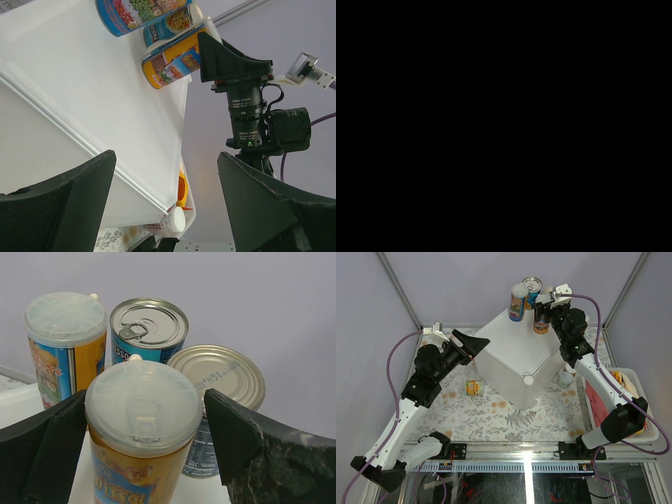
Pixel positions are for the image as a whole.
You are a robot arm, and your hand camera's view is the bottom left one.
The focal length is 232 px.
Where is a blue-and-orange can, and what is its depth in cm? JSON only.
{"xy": [64, 357], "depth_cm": 17.9}
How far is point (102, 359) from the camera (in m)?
0.214
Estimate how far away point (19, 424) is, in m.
0.091
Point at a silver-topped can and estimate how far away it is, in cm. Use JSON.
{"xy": [218, 376], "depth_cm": 19.5}
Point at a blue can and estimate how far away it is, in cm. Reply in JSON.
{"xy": [148, 332], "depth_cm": 24.4}
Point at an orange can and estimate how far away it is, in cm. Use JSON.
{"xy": [135, 474], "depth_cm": 12.0}
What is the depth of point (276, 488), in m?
0.067
